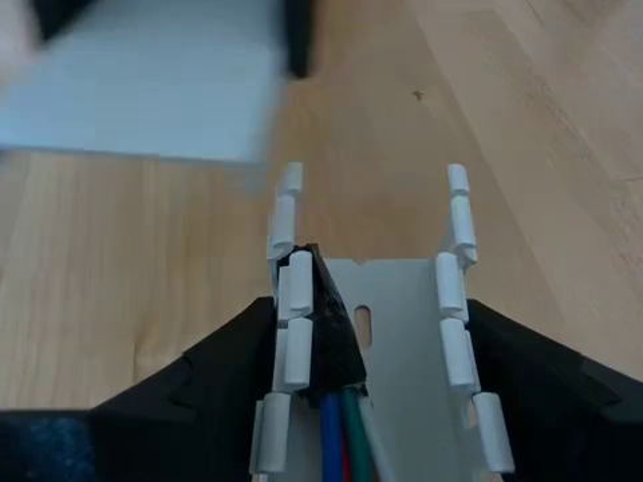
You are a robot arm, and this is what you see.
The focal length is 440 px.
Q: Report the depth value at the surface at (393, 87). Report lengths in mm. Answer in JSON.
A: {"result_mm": 168}
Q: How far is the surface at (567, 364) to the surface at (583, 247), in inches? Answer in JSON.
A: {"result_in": 3}
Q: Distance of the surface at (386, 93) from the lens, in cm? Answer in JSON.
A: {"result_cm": 17}
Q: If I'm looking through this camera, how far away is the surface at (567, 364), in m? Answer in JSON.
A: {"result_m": 0.07}
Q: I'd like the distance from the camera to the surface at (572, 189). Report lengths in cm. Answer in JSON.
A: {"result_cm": 14}
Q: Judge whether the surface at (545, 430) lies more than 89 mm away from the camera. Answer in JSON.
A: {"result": false}
